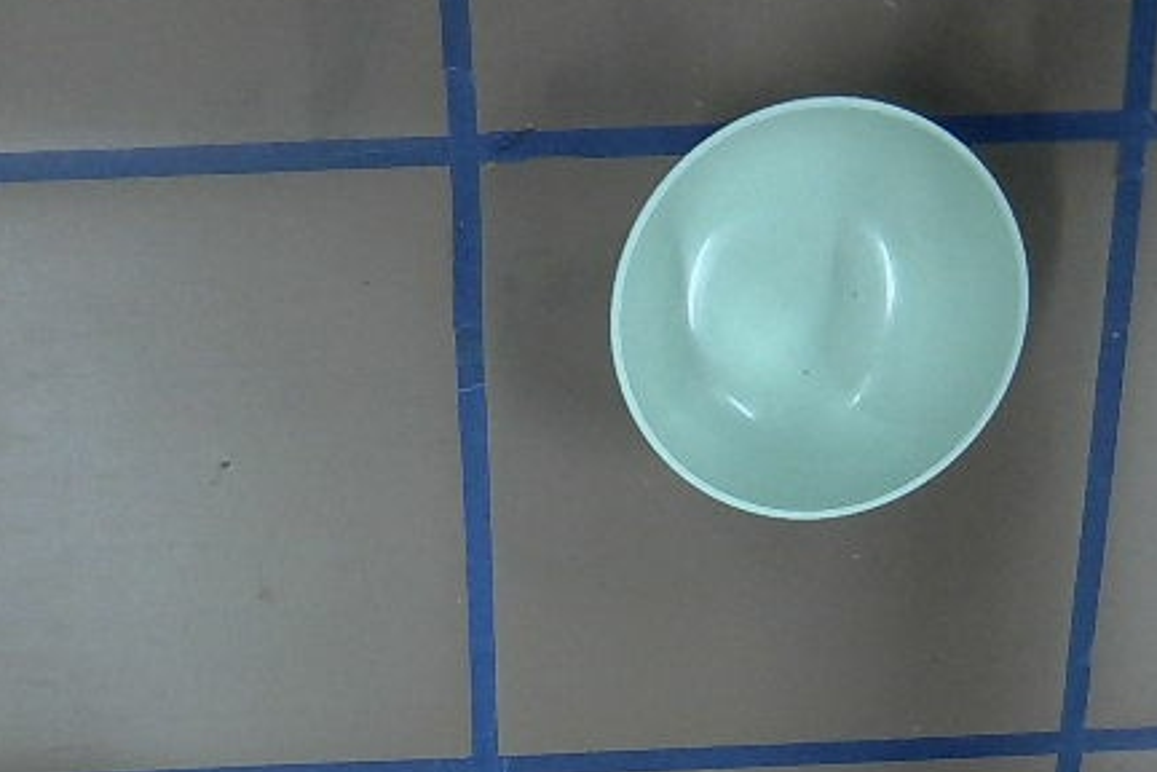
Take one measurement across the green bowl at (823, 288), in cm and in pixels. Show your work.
Physical size ≈ 13.5 cm
Edges: (666, 461), (971, 155)
Size in pixels = √((971 - 666)² + (461 - 155)²) = 432 px
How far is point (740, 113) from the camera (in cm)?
43.8
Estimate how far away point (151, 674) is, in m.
0.489
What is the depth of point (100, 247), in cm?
44.3
